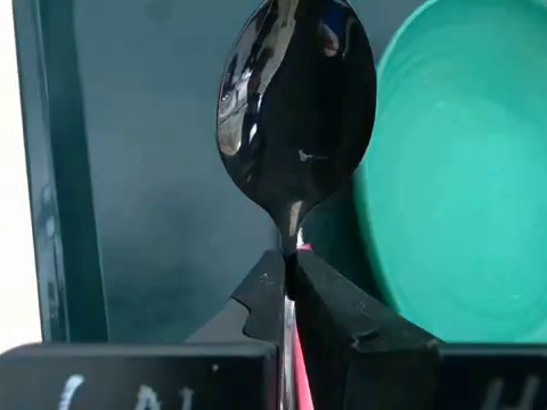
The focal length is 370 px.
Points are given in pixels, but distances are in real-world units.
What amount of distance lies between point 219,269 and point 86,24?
0.436 ft

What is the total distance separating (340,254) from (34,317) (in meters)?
0.149

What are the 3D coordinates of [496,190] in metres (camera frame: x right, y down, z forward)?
(0.154, -0.010, 0.262)

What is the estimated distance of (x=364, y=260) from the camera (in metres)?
0.212

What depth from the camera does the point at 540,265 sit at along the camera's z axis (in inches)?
10.42

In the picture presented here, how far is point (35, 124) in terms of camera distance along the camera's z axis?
143mm

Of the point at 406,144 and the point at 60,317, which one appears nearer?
the point at 60,317

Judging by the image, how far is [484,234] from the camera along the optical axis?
9.87 inches

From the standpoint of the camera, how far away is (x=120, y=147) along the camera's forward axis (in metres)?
0.169

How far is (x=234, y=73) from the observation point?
9.9 centimetres

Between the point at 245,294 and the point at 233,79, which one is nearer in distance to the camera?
the point at 245,294

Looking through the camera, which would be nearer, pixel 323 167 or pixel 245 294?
pixel 245 294

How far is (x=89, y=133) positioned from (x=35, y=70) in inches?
1.27

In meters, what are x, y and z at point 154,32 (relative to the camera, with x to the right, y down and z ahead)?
(-0.061, -0.088, 0.184)

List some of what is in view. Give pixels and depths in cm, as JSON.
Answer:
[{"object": "silver spoon", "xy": [296, 103], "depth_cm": 9.8}]

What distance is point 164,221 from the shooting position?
173 mm

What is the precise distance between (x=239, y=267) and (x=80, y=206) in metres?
0.079

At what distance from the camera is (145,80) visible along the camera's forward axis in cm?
17.9
